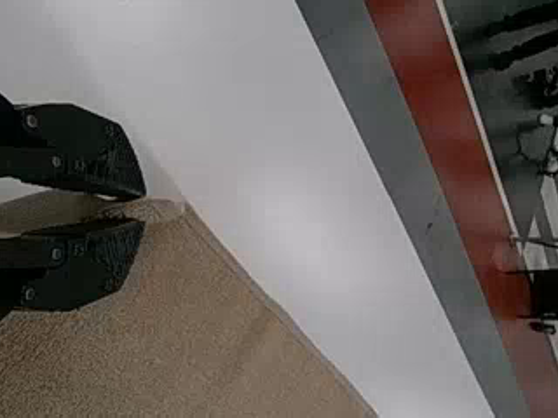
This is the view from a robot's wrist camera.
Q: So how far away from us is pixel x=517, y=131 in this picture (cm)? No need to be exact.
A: 347 cm
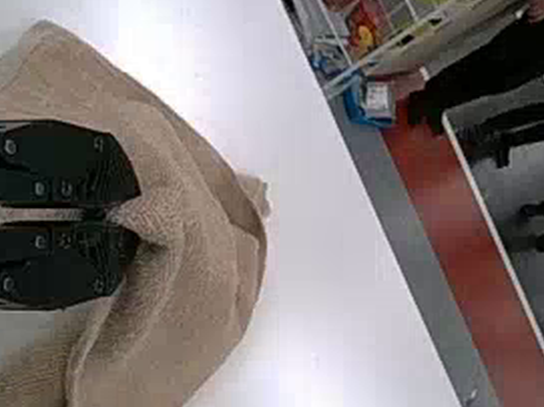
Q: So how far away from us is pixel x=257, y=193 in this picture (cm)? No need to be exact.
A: 44 cm
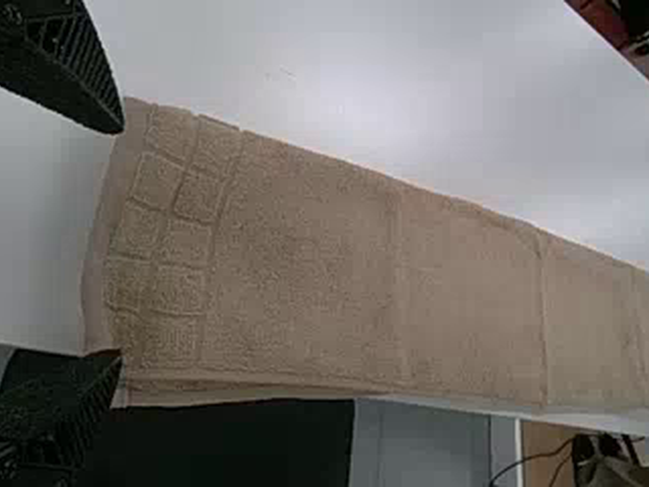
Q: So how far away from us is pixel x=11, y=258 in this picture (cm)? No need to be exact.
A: 20 cm
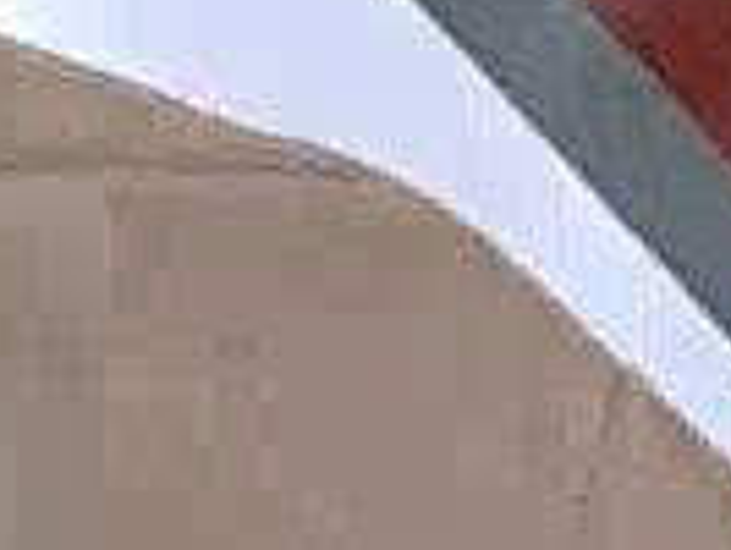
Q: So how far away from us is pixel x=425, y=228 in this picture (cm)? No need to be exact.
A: 47 cm
